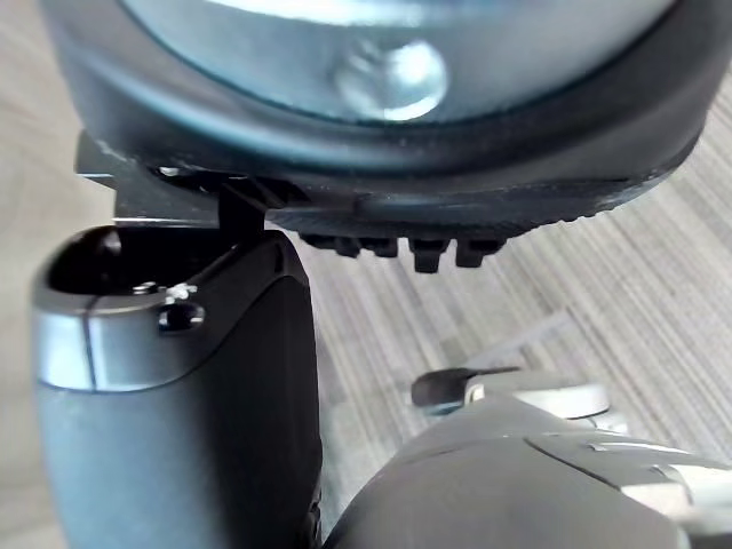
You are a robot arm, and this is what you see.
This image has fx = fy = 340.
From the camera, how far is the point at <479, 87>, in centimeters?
4.4cm.

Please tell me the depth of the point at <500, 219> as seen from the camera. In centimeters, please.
7.0cm.

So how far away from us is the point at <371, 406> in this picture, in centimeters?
60.4cm.

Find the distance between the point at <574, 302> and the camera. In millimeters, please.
541mm.

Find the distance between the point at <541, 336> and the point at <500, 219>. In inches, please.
21.3in.

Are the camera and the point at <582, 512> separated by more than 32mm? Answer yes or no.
Yes.

